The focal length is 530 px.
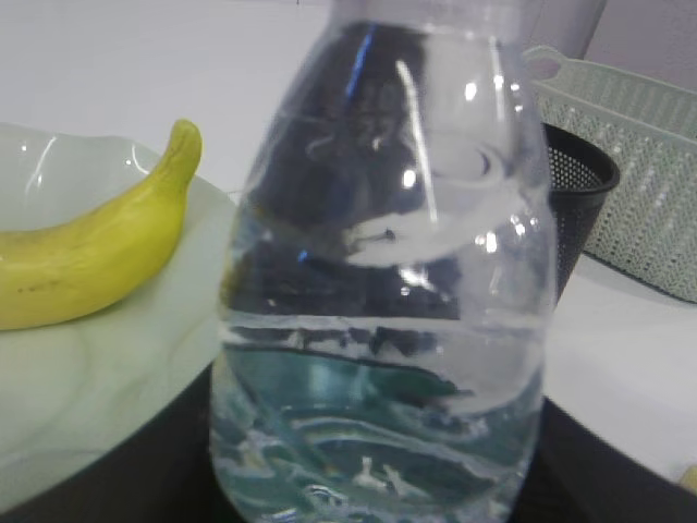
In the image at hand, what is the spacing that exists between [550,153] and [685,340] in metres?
0.14

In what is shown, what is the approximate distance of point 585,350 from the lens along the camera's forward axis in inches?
10.80

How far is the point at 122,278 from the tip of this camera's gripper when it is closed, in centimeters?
13.8

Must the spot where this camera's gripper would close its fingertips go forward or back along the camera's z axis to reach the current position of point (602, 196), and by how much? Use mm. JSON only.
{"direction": "forward", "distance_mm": 65}

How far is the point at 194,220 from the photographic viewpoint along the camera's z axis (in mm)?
229

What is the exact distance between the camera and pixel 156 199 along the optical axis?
0.728 feet

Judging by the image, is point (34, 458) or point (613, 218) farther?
point (613, 218)

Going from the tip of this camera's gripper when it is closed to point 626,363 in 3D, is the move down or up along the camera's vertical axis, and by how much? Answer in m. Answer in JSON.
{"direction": "down", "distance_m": 0.028}

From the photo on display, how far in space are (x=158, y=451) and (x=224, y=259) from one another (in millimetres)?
144

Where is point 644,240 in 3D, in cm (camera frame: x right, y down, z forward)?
(17.7, -0.2, 32.4)

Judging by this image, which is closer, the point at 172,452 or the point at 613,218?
the point at 172,452

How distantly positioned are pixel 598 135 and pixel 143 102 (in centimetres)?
35.2

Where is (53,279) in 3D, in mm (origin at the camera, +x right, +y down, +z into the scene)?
(-115, 14, 210)

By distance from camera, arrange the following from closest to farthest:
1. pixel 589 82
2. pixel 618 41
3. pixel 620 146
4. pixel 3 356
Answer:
pixel 3 356, pixel 620 146, pixel 589 82, pixel 618 41

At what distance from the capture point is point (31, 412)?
0.19 m

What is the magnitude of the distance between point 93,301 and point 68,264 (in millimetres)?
19

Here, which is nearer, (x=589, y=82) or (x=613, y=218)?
(x=613, y=218)

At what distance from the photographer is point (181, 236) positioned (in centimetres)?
23.0

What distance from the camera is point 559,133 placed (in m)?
0.23

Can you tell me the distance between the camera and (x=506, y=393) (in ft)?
0.31

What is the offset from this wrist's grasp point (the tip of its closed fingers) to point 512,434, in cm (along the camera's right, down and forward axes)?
(2.4, -0.1, -3.3)

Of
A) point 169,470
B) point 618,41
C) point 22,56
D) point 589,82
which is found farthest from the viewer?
point 618,41

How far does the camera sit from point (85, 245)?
0.21 meters

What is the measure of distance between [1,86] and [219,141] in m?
0.18

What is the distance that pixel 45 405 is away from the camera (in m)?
0.19

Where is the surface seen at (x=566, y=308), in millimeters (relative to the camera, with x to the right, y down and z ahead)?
(123, 37, 303)

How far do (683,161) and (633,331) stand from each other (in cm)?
9.6
